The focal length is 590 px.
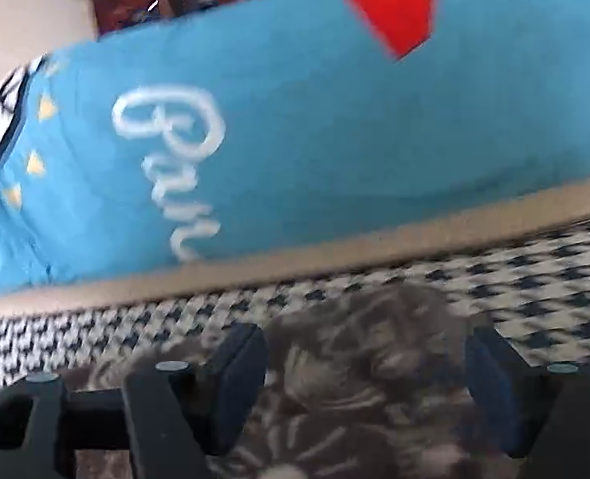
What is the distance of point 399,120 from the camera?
377 mm

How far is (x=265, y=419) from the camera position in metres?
0.199

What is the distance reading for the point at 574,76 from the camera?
341mm

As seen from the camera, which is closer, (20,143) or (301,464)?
(301,464)

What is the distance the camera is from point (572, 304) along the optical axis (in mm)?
283

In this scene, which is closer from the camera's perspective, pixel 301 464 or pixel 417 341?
pixel 301 464

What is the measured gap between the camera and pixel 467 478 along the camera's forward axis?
0.169m

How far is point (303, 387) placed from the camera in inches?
8.22

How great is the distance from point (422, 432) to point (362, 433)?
0.065 ft

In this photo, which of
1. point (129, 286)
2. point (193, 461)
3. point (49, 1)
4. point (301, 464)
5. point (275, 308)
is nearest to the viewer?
point (193, 461)

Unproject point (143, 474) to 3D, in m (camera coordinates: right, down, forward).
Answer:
(-0.019, 0.029, 0.068)

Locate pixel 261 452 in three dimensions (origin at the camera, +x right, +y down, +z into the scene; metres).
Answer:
(-0.012, 0.070, 0.187)

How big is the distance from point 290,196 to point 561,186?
18.2 cm

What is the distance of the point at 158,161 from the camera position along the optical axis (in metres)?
0.424

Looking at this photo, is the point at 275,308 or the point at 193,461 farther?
the point at 275,308

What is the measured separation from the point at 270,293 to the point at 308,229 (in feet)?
0.184

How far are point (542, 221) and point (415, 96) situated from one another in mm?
114

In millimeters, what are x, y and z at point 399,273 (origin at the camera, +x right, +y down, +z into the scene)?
(63, 21, 357)

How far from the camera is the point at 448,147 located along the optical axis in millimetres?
372

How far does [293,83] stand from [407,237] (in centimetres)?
12.7

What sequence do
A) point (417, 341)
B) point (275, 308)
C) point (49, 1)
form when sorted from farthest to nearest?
point (49, 1), point (275, 308), point (417, 341)

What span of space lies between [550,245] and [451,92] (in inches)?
4.57

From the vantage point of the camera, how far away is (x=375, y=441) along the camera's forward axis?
186 millimetres
